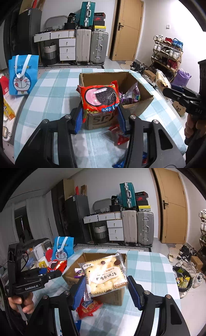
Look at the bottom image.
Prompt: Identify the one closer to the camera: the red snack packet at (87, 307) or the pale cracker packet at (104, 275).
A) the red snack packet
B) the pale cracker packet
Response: B

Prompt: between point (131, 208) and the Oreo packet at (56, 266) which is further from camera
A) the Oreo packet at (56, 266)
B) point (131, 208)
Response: B

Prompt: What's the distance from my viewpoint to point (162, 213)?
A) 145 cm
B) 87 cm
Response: A

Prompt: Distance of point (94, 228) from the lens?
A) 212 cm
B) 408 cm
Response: A

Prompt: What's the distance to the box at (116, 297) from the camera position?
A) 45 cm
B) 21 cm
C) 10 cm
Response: B

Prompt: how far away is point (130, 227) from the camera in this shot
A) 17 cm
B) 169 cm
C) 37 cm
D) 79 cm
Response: B

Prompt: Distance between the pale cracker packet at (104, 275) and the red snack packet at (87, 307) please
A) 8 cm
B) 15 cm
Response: B

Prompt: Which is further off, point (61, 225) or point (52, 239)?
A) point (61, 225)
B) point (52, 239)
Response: B

